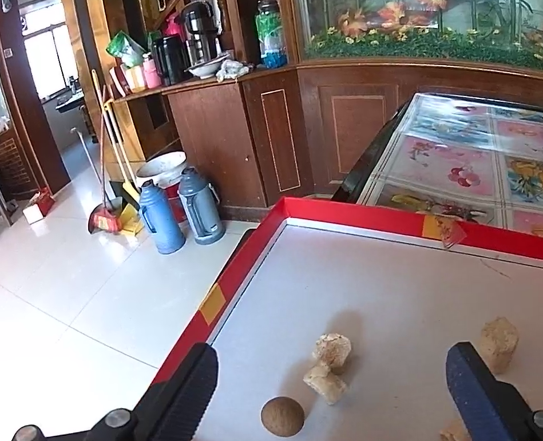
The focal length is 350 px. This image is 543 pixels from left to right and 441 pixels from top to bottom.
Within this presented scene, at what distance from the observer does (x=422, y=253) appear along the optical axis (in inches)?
10.43

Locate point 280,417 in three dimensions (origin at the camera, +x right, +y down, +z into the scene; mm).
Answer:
(2, 98, 157)

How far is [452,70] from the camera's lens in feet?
3.571

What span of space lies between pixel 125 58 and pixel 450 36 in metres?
1.483

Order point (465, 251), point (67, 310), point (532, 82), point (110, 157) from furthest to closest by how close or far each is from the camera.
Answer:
point (110, 157) → point (67, 310) → point (532, 82) → point (465, 251)

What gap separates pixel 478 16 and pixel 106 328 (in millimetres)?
1960

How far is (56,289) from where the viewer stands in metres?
1.673

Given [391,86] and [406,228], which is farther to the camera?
[391,86]

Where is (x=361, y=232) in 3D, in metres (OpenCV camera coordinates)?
(0.076, 0.010, 0.293)

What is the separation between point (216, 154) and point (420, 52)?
985mm

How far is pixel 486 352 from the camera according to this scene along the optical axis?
163mm

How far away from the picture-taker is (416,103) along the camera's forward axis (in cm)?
59.2

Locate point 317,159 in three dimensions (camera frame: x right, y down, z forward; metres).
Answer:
(0.203, -0.278, 1.586)

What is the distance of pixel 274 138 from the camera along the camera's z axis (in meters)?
1.517

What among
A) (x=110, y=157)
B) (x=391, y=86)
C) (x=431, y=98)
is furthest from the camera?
(x=110, y=157)

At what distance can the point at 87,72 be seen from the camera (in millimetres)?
1742

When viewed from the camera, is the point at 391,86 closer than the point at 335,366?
No

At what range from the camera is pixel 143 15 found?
1697mm

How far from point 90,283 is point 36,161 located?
1930 mm

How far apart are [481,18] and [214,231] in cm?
148.2

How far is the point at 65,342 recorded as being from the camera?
4.365 feet

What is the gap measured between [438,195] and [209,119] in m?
1.319

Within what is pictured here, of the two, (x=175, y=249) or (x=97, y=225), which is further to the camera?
(x=97, y=225)
